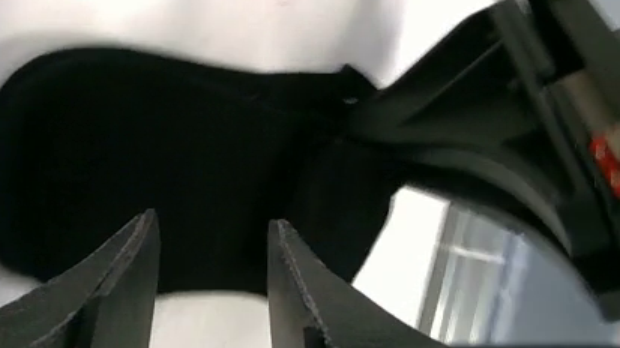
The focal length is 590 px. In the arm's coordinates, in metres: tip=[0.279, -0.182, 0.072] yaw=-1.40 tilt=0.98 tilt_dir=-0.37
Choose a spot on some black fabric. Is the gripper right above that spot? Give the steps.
Black fabric: at (96, 135)
Where the gripper would land: (105, 199)
Error right in the picture ≈ -0.003 m
Error up in the picture ≈ 0.022 m
Picture right, in the arm's axes = (cos(yaw), sin(yaw)) = (cos(-1.40), sin(-1.40)) = (0.170, -0.985)
Picture up, in the arm's axes = (-sin(yaw), cos(yaw)) = (0.985, 0.170)
Move = error right × picture right + error up × picture up = -0.003 × (0.170, -0.985) + 0.022 × (0.985, 0.170) = (0.021, 0.007) m
Goal = tip + move = (0.279, -0.182) + (0.021, 0.007) = (0.300, -0.175) m
Distance to move = √(0.021² + 0.007²) = 0.022 m
Lined up (within 0.02 m)? 0.022 ≥ 0.02, so no
